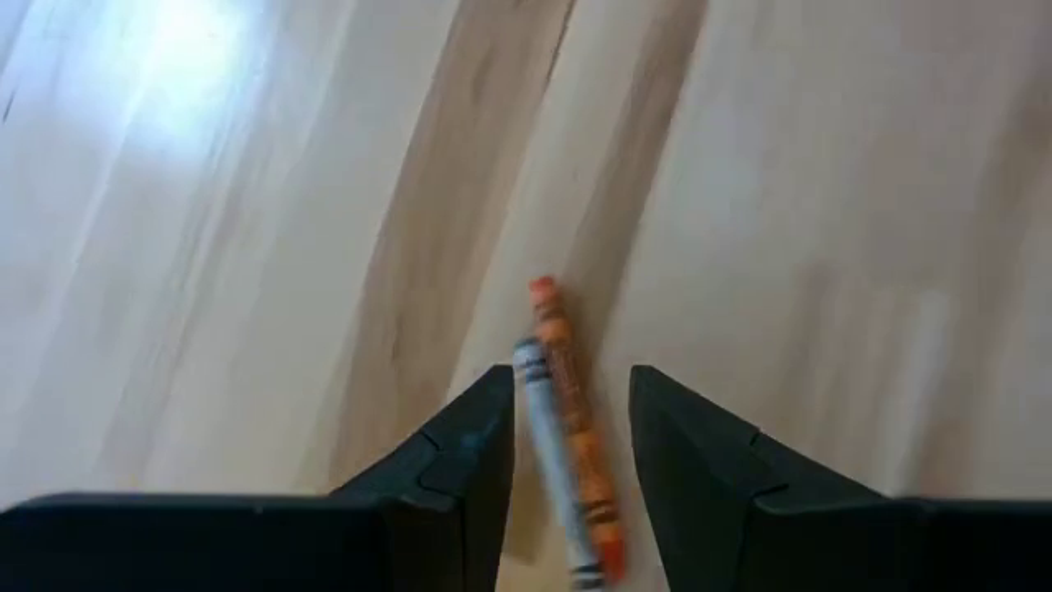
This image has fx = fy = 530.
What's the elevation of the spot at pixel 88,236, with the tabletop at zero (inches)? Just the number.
0.0
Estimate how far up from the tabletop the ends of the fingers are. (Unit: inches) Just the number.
2.4
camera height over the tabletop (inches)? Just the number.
6.7
